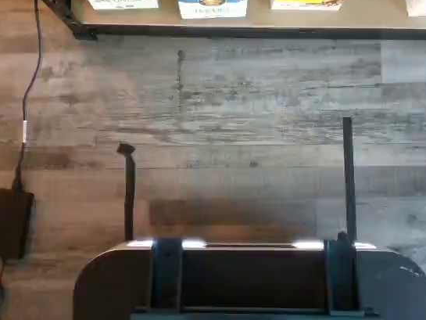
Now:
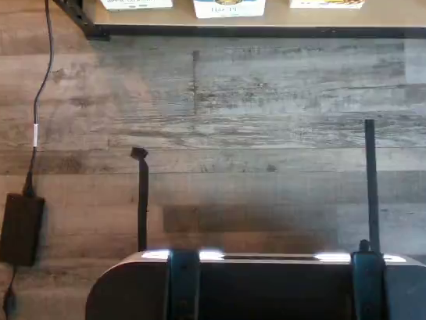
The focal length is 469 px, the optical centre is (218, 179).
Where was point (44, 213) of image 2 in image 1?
[33, 208]
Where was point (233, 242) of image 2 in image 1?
[218, 235]
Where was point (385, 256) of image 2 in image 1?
[357, 243]
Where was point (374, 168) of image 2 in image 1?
[351, 163]
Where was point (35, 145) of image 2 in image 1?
[24, 141]
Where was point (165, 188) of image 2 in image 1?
[151, 183]
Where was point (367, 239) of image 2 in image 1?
[345, 230]
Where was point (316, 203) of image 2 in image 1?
[296, 197]
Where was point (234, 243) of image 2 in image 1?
[219, 235]
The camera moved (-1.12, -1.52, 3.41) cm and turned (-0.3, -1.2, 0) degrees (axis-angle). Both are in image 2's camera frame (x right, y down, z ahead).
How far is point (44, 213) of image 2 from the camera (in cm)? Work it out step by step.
In image 1: (33, 208)
Lens distortion: small
With the camera's turn undone = (33, 208) rotated by (0.3, 1.2, 0) degrees = (44, 205)
Disparity in y = 205 − 213 = -8 px, too small to triangulate
Depth ≈ 97.6 cm
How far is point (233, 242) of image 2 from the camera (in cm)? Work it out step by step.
In image 1: (218, 235)
Lens distortion: small
With the camera's turn undone = (218, 235) rotated by (0.3, 1.2, 0) degrees = (228, 233)
Disparity in y = 233 − 242 = -9 px, too small to triangulate
Depth ≈ 95.6 cm
